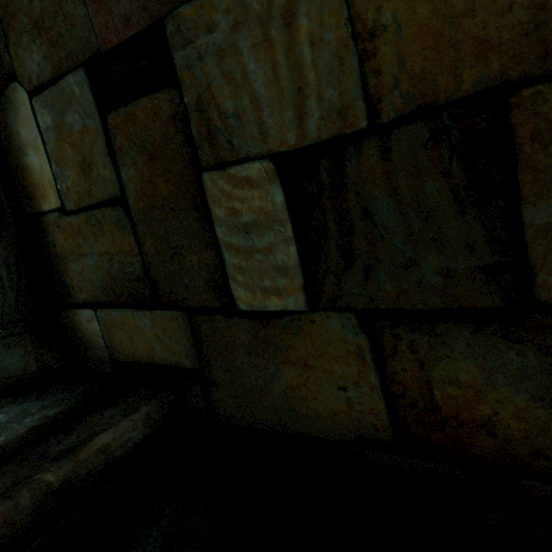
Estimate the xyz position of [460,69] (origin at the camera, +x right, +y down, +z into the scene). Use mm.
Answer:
(319, -357, 722)

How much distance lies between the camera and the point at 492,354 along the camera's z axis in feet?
2.83

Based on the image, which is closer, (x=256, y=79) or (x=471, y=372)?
(x=471, y=372)

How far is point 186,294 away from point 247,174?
1.49ft

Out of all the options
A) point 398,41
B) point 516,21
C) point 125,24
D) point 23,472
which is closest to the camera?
point 516,21

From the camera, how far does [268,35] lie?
0.92 m

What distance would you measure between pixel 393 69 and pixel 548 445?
770mm

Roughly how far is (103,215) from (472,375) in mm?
1181

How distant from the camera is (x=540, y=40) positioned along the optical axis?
2.10 ft

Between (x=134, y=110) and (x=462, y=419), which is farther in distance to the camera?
(x=134, y=110)

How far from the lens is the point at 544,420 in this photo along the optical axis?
0.84m

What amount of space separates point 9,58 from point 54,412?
1184 mm

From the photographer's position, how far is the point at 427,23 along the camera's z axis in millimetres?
726

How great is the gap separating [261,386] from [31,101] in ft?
3.96

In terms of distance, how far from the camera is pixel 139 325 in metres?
1.55

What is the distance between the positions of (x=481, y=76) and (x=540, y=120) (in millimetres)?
121

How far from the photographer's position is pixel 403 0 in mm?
736

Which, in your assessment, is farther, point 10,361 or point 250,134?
point 10,361

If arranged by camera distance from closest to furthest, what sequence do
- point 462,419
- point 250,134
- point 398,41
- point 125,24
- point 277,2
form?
1. point 398,41
2. point 277,2
3. point 462,419
4. point 250,134
5. point 125,24

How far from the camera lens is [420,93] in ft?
2.54

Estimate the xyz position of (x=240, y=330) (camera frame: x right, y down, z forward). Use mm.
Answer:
(-91, 144, 1267)

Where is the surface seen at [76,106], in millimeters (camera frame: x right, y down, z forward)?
(-608, -528, 1383)

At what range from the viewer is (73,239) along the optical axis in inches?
64.2
